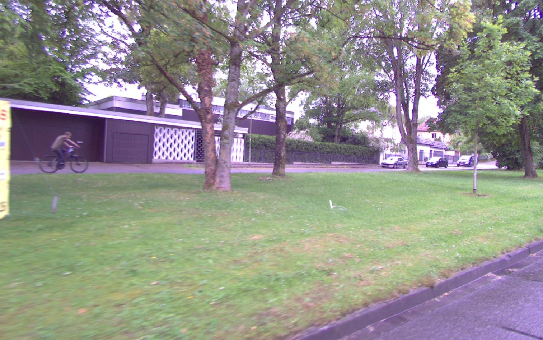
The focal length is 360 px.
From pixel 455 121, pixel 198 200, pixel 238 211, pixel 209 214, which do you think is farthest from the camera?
pixel 455 121

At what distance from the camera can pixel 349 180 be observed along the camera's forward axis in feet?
51.9

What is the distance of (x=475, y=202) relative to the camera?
10.1 meters

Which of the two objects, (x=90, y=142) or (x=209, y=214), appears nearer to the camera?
(x=209, y=214)

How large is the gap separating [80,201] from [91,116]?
19616 millimetres

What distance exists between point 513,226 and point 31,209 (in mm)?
9213

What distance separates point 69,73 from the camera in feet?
88.1

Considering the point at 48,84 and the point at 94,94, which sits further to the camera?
the point at 94,94

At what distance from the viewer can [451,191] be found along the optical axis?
506 inches

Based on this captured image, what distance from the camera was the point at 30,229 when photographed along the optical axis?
5.26 m

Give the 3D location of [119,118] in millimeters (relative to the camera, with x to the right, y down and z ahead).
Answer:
(-10322, -3387, 24562)

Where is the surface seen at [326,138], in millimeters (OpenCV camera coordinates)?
(7058, -3899, 45324)

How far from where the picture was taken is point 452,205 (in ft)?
30.8

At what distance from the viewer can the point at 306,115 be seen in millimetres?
45844

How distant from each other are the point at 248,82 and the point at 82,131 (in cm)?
1888

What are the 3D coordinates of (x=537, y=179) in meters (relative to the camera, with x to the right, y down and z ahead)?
(16.15, 0.57, 21.05)

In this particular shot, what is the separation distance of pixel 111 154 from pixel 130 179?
13859mm

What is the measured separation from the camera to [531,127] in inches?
880

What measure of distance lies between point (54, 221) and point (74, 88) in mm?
27572

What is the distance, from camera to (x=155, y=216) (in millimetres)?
6418

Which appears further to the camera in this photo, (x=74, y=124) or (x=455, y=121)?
(x=74, y=124)

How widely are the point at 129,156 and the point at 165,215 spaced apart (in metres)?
20.5

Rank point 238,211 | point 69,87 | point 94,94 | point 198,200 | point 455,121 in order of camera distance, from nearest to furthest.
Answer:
point 238,211 → point 198,200 → point 455,121 → point 69,87 → point 94,94
